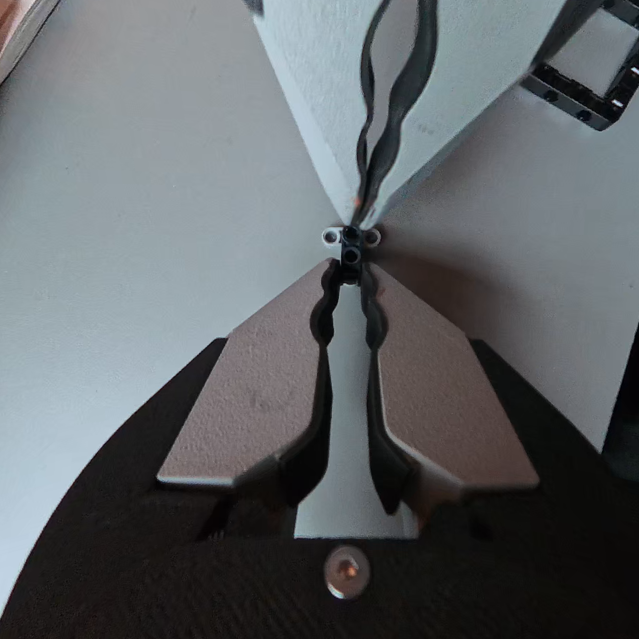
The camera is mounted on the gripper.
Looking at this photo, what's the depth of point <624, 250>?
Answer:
150 millimetres
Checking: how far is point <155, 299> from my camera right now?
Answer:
164 millimetres
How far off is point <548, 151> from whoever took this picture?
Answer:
152 millimetres
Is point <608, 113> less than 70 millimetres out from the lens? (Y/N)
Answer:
N
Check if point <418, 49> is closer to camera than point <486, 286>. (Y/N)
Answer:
Y
